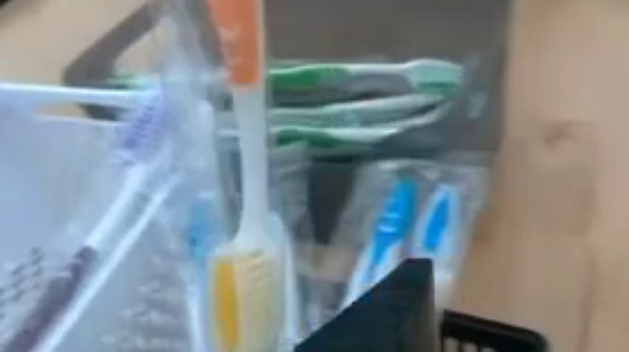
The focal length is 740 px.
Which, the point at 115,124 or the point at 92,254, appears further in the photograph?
the point at 115,124

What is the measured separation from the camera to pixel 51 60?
0.569 meters

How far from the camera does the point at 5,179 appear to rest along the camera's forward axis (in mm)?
388

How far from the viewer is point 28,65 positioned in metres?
0.569

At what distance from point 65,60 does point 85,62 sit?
0.194 m

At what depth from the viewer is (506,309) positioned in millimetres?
313

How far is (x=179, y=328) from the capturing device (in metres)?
0.299

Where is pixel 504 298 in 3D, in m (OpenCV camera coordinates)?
(0.083, 0.054, 0.318)

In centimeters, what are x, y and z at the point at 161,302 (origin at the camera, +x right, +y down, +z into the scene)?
(-5.3, 4.6, 28.6)

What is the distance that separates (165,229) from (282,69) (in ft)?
0.463

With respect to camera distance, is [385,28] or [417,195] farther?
[385,28]

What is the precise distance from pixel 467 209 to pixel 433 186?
0.015 m

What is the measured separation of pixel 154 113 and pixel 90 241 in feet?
0.171

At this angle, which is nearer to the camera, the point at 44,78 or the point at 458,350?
the point at 458,350

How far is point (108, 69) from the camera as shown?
1.301 ft

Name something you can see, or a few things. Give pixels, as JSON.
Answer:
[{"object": "orange-handled toothbrush", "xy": [229, 35]}]

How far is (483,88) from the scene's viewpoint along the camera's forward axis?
1.206 ft

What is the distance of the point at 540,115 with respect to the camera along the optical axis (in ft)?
1.344
